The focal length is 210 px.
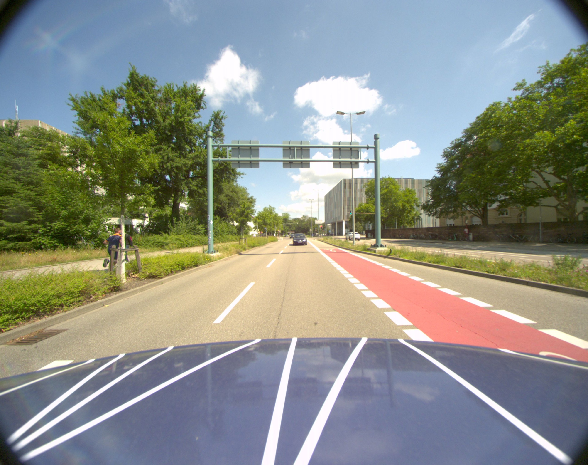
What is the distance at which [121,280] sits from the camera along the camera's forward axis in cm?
619

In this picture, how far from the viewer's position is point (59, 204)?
41.0 feet

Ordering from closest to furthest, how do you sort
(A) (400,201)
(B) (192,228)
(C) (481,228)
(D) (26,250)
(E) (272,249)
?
(D) (26,250), (E) (272,249), (B) (192,228), (C) (481,228), (A) (400,201)

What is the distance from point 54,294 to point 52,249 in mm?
12207

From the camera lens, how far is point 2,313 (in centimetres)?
336

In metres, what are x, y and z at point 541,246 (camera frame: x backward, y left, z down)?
(-18.50, -22.05, 1.06)

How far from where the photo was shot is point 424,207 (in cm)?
3286

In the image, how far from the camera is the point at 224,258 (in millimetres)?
13074

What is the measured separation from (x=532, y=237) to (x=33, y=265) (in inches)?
1598

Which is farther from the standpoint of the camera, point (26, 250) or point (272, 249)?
point (272, 249)

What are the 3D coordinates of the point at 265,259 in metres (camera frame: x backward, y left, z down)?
(-13.23, 1.87, 1.58)

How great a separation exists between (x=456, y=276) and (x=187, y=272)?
10141 millimetres

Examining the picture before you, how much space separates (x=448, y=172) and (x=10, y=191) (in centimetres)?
4278

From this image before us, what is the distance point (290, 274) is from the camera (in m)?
8.24

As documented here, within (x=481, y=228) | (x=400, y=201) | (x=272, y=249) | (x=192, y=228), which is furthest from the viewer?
(x=400, y=201)

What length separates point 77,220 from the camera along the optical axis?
13.0m

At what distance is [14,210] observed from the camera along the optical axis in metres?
11.4

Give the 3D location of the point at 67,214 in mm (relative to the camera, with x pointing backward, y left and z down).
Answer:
(-12181, 13422, -1202)

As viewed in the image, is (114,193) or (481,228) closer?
(114,193)

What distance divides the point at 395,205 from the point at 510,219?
20.6 metres

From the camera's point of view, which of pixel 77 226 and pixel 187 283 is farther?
pixel 77 226

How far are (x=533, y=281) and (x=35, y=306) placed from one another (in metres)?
11.1

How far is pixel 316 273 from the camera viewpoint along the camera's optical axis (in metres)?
8.43
